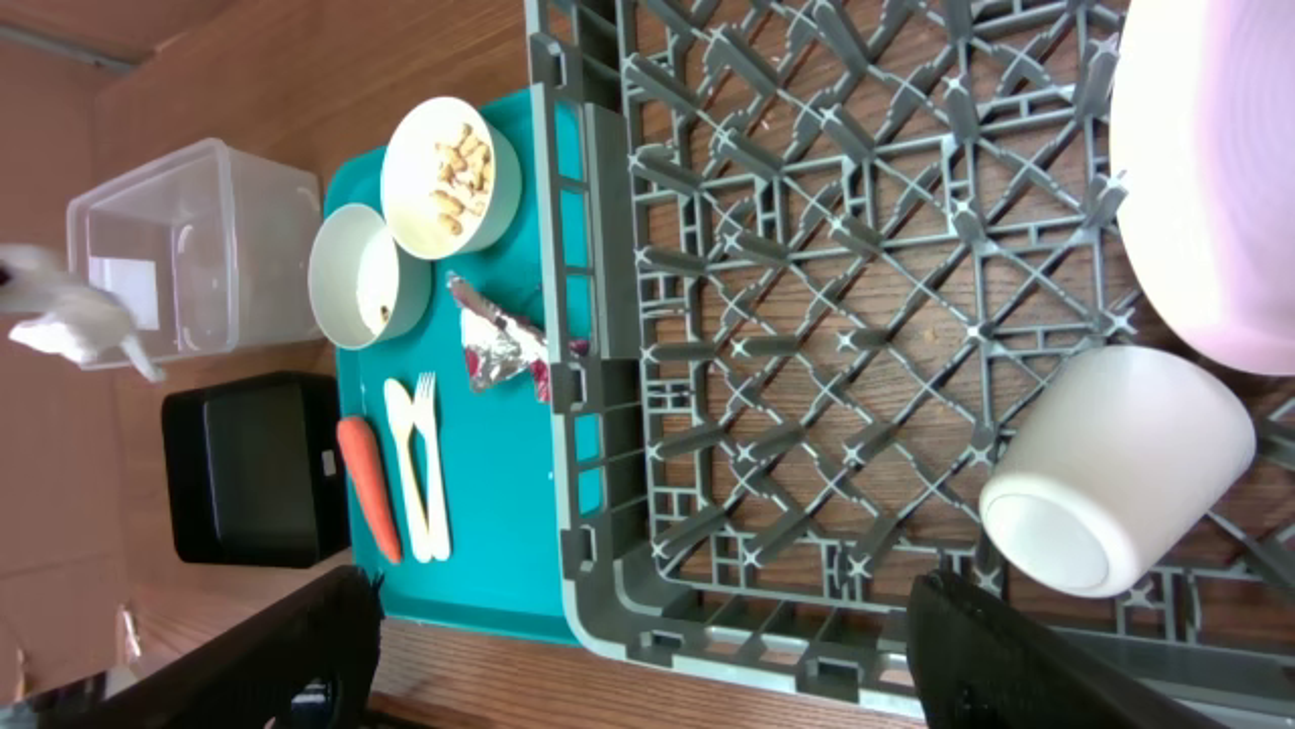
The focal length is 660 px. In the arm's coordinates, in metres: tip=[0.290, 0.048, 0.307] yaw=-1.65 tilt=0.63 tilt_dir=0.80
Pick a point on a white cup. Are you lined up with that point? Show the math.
White cup: at (1130, 448)
Going straight down, the gripper lands at: (912, 405)
Offset right in the image: about 0.085 m
Offset up in the image: about -0.002 m
Image right, in the arm's axes = (cos(yaw), sin(yaw)) = (cos(-1.65), sin(-1.65)) = (-0.079, -0.997)
Image up, in the arm's axes = (-sin(yaw), cos(yaw)) = (0.997, -0.079)
Move = offset right * image right + offset up * image up = 0.085 * (-0.079, -0.997) + (-0.002) * (0.997, -0.079) = (-0.009, -0.085) m
Target = tip + move = (0.290, 0.048) + (-0.009, -0.085) = (0.281, -0.037) m
Length of the move = sqrt((-0.009)^2 + (-0.085)^2) = 0.085 m
Lined up (within 0.02 m)? 0.085 >= 0.02, so no
